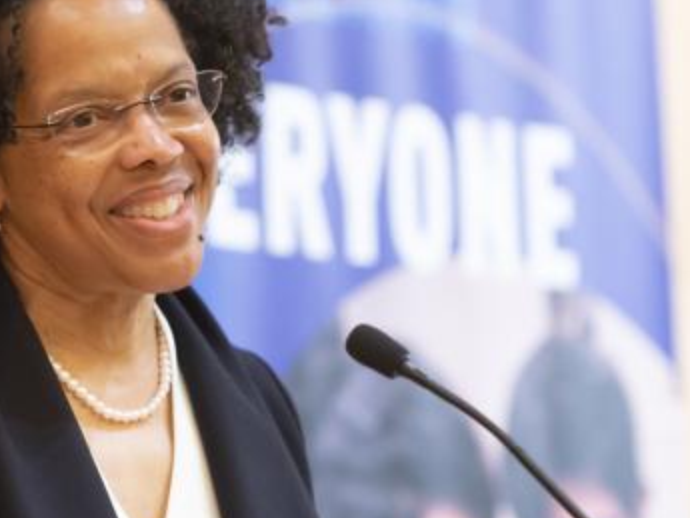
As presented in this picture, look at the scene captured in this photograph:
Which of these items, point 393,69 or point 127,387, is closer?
point 127,387

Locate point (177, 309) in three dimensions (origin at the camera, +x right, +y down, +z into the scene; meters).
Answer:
(-0.20, 0.06, 6.20)

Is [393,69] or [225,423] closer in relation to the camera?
[225,423]

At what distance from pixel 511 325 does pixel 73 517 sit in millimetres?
3043

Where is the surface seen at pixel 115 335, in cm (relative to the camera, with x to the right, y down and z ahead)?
(-26, 9, 595)

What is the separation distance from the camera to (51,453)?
5456 millimetres

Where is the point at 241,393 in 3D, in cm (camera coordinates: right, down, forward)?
(-12, 16, 609)

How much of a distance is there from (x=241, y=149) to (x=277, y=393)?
0.72 m

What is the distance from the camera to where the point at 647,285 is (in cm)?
866

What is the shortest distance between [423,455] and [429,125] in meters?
0.55

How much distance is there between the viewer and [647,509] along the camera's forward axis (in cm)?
844

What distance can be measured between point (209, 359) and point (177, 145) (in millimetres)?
307

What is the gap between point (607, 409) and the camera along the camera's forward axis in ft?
27.7

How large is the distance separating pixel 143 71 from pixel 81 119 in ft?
0.30

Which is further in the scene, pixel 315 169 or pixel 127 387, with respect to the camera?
pixel 315 169

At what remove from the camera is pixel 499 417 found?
8.18 m

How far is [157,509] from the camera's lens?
5658mm

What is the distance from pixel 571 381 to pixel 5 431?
10.1 feet

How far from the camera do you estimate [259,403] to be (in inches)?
243

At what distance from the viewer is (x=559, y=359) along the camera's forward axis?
835 cm

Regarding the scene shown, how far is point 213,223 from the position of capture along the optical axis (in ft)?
25.1
